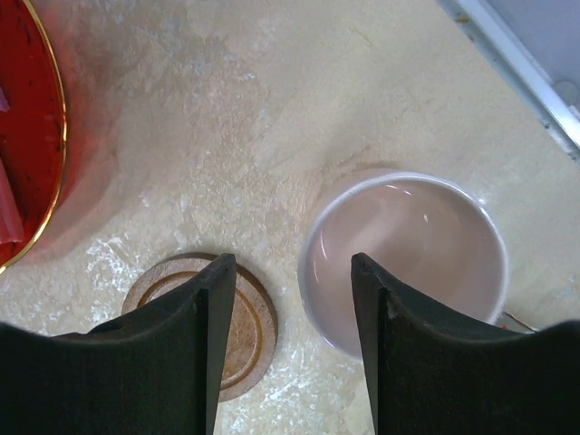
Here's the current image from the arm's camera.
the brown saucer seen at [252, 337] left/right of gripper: Left.
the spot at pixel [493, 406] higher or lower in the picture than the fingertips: Lower.
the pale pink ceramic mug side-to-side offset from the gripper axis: Right: 83 millimeters.
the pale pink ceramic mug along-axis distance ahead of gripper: 54 millimeters.
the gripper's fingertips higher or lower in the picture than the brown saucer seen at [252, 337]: Higher.
